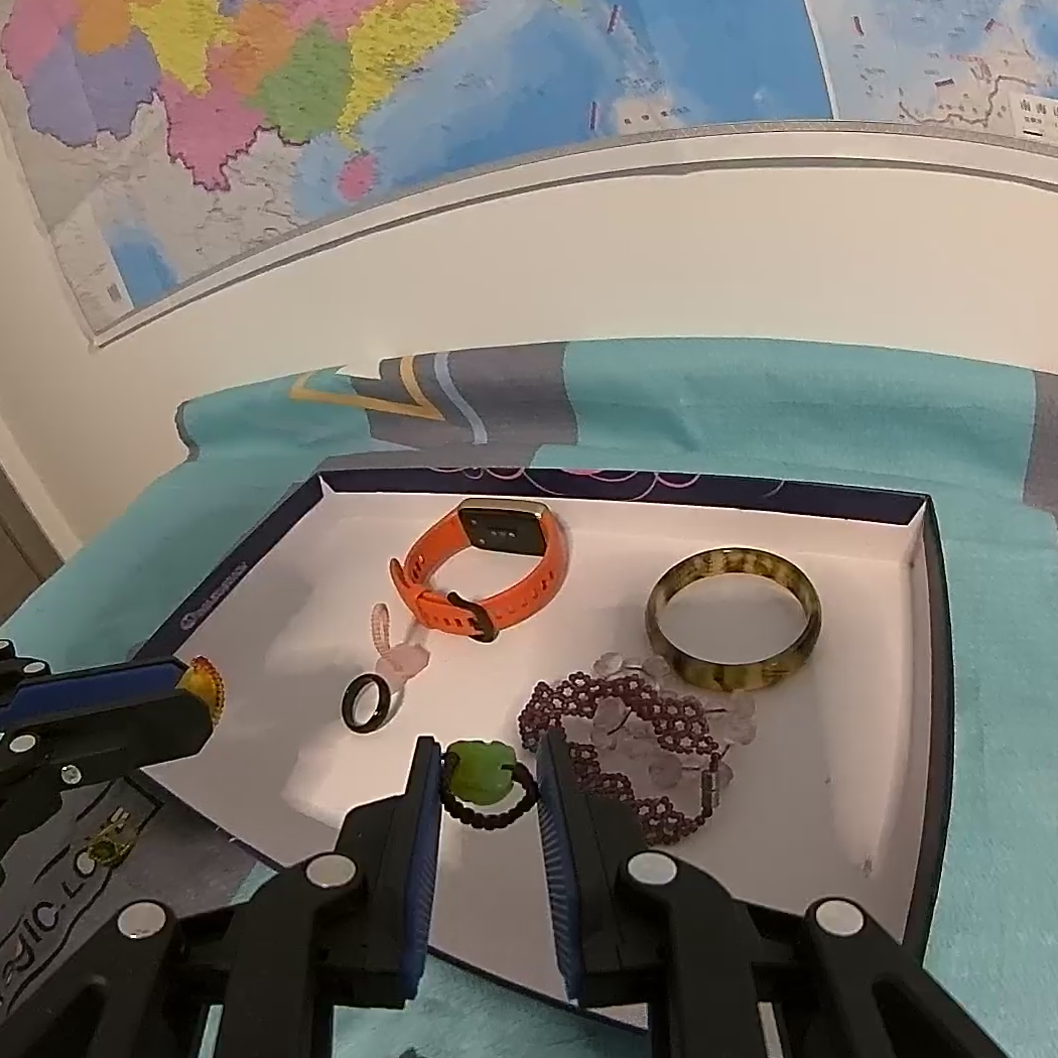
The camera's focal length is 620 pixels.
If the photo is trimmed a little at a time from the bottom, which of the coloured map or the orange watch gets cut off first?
the orange watch

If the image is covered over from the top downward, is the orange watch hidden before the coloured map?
no

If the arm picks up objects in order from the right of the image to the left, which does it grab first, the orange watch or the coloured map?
the orange watch

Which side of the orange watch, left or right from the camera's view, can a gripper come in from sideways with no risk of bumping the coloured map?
right

